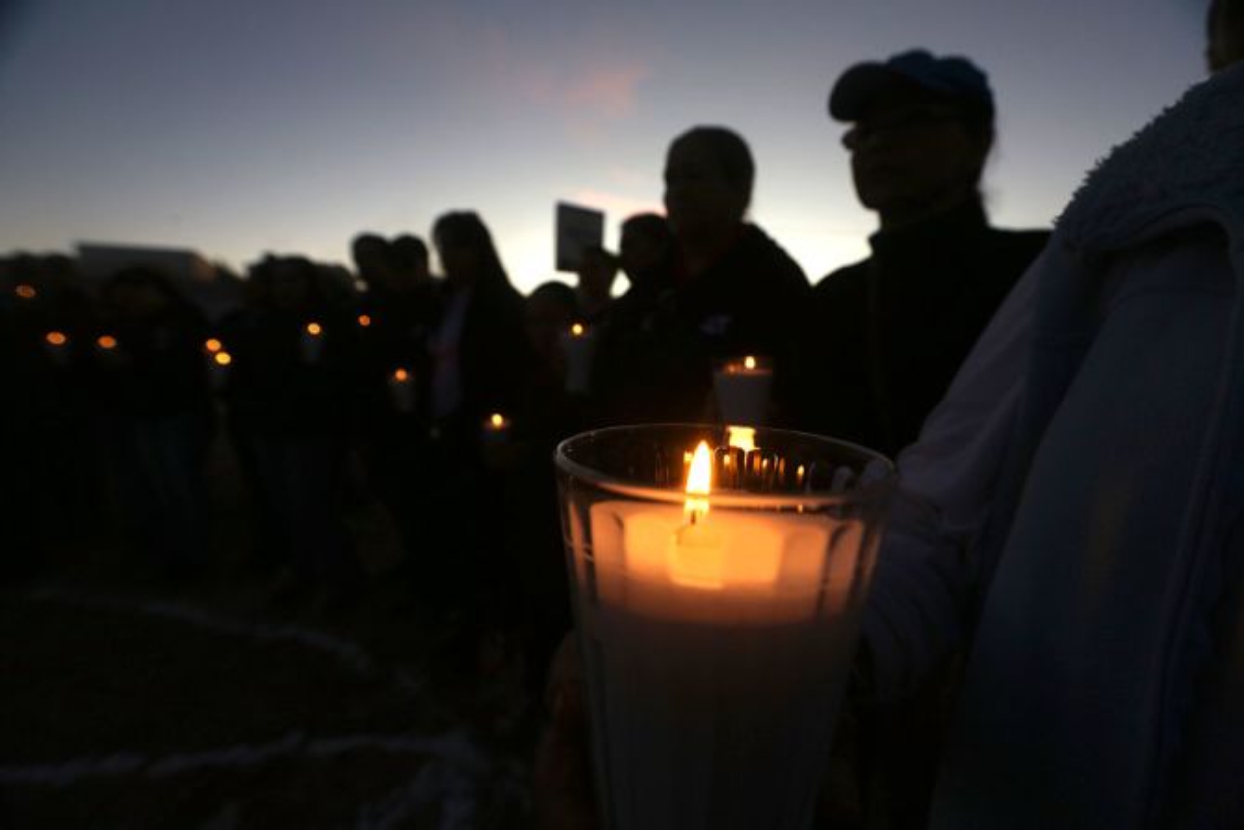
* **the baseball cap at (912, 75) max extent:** 26.0 cm
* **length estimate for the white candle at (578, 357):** 18.7 cm
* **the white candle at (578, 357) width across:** 7.4 cm
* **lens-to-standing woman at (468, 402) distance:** 213.1 cm
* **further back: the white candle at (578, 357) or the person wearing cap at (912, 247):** the white candle
